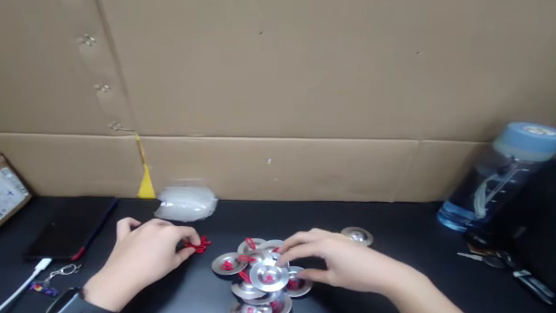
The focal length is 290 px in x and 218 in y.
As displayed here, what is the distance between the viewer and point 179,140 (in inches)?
18.73

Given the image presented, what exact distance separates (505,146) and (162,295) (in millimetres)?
544

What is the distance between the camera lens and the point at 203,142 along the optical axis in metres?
0.482

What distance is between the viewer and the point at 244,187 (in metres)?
0.539

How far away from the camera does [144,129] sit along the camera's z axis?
0.457 m

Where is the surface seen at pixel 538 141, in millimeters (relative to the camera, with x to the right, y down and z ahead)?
(350, -26, 420)

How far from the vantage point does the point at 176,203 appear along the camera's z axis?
508 millimetres

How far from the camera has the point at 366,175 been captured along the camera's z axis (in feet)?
1.782

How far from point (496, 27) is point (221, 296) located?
0.570 m

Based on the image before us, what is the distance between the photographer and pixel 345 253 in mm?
330

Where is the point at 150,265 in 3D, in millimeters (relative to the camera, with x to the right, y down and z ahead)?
(-147, 165, 315)

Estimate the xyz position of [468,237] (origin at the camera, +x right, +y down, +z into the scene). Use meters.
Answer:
(0.316, 0.178, 0.494)

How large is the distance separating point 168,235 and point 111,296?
0.336 feet

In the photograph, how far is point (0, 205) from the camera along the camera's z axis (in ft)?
1.446

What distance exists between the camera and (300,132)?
48.4cm
